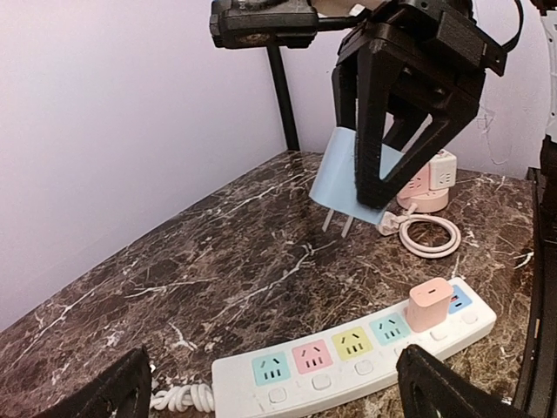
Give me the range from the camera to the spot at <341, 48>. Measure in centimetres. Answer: 17.2
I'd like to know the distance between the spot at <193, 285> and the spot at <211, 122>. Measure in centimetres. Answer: 46.9
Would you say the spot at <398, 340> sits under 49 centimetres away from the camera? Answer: Yes.
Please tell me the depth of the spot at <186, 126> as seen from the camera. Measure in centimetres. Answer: 70.5
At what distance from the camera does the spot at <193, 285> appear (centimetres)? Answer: 44.9
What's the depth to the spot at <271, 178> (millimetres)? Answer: 763
